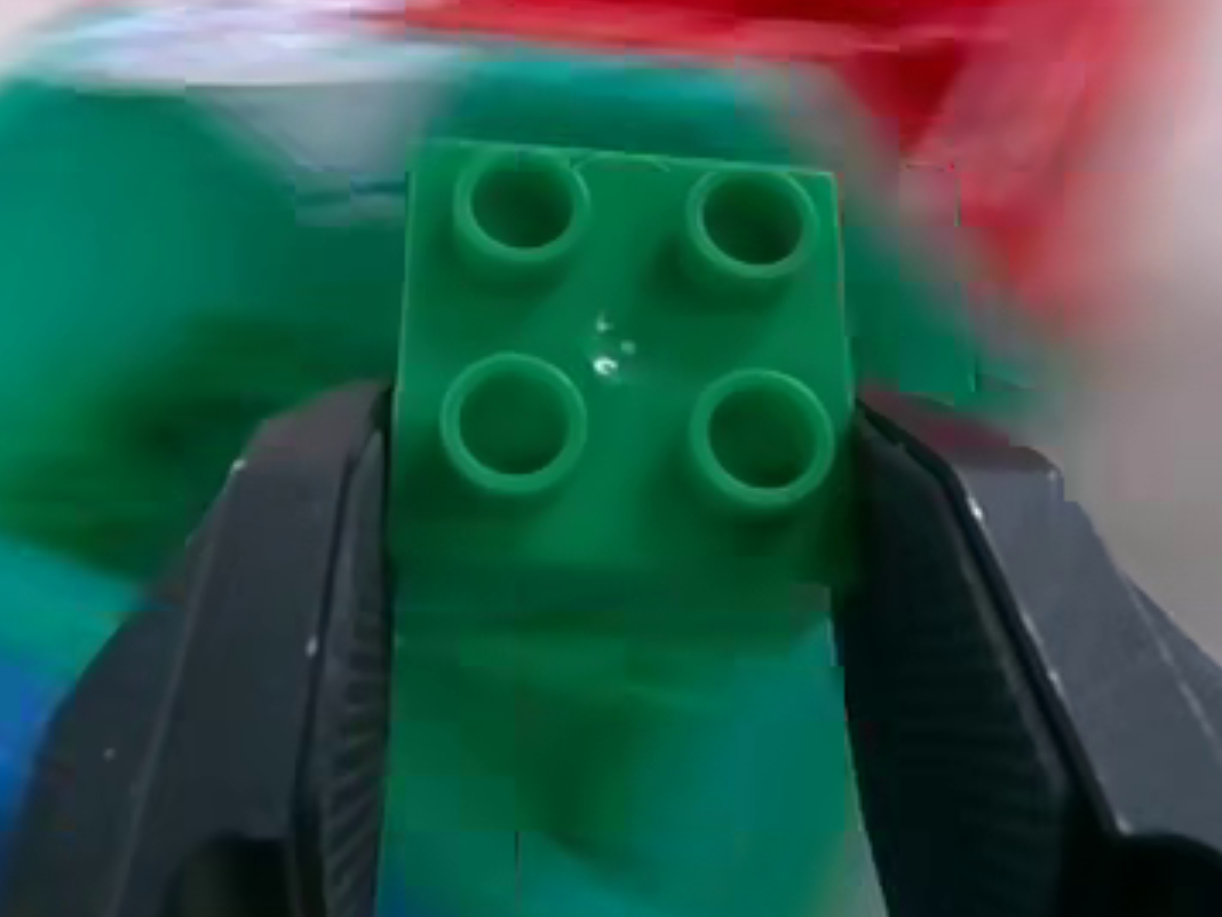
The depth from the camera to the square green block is 9.6 centimeters.
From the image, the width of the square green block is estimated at 3.2 centimeters.
